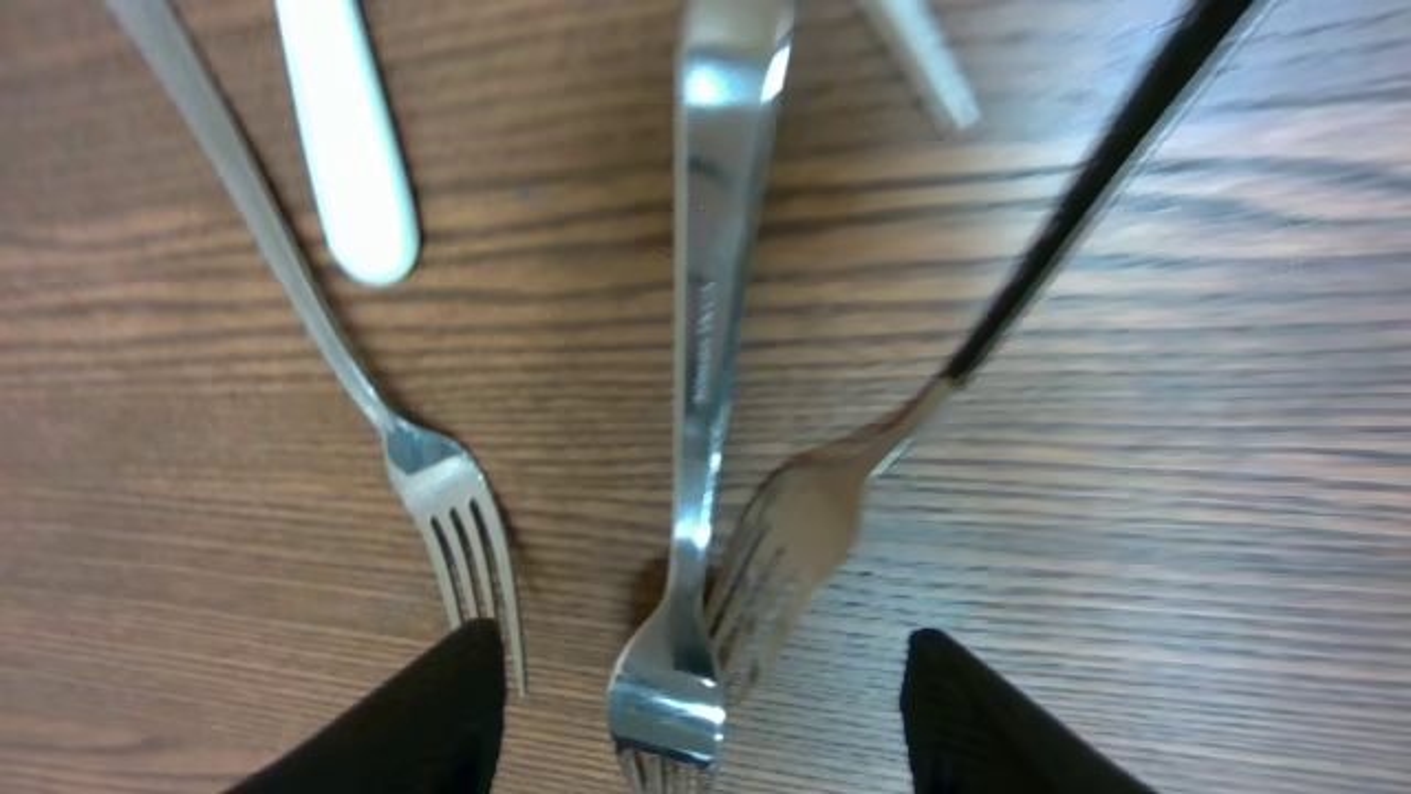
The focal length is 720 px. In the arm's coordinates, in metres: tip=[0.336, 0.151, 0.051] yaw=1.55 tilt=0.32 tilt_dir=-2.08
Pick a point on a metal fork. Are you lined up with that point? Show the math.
Metal fork: at (433, 470)
Spot straight below the gripper: (781, 482)
Gap right in the picture ~ -0.083 m
Gap up in the picture ~ -0.007 m
Picture right, in the arm's axes = (cos(yaw), sin(yaw)) = (cos(1.55), sin(1.55)) = (0.021, 1.000)
Picture up, in the arm's axes = (-sin(yaw), cos(yaw)) = (-1.000, 0.021)
Move = gap right * picture right + gap up * picture up = -0.083 * (0.021, 1.000) + (-0.007) * (-1.000, 0.021) = (0.005, -0.083) m
Target = tip + move = (0.336, 0.151) + (0.005, -0.083) = (0.341, 0.068) m
Length of the move = sqrt(0.005**2 + (-0.083)**2) = 0.083 m
Lined up (within 0.02 m)? 0.083 >= 0.02, so no
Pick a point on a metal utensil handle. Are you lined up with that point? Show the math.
Metal utensil handle: at (188, 69)
Spot straight below the gripper: (781, 482)
Gap right in the picture ~ -0.136 m
Gap up in the picture ~ 0.082 m
Picture right, in the arm's axes = (cos(yaw), sin(yaw)) = (cos(1.55), sin(1.55)) = (0.021, 1.000)
Picture up, in the arm's axes = (-sin(yaw), cos(yaw)) = (-1.000, 0.021)
Move = gap right * picture right + gap up * picture up = -0.136 * (0.021, 1.000) + 0.082 * (-1.000, 0.021) = (-0.085, -0.134) m
Target = tip + move = (0.336, 0.151) + (-0.085, -0.134) = (0.251, 0.017) m
Length of the move = sqrt((-0.085)**2 + (-0.134)**2) = 0.159 m
Lined up (within 0.02 m)? 0.159 >= 0.02, so no
